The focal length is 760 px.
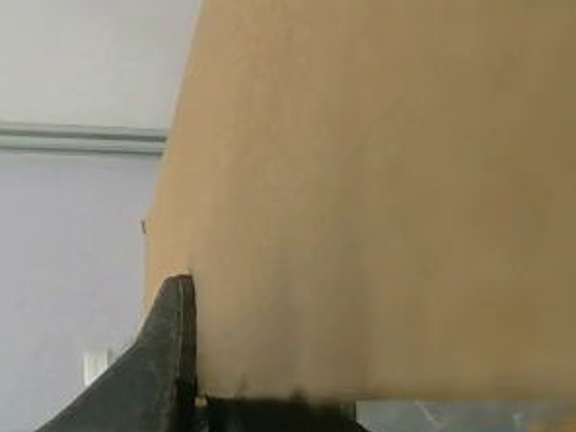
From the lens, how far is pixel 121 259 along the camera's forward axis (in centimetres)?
94.0

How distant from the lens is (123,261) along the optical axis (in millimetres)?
940

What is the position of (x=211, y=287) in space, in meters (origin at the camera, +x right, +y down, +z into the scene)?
(-0.013, 0.012, 0.128)

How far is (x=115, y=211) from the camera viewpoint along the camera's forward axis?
3.160 ft

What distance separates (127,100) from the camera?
36.51 inches

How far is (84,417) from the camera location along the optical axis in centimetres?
8.3

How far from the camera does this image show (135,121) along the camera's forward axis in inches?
38.29

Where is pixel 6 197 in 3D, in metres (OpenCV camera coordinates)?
(-0.356, -0.023, 0.936)

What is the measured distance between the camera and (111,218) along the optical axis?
0.958 metres

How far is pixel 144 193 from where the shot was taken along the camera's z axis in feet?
3.222

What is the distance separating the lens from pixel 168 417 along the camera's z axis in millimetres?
83

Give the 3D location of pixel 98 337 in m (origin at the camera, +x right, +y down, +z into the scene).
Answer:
(-0.227, 0.145, 0.895)
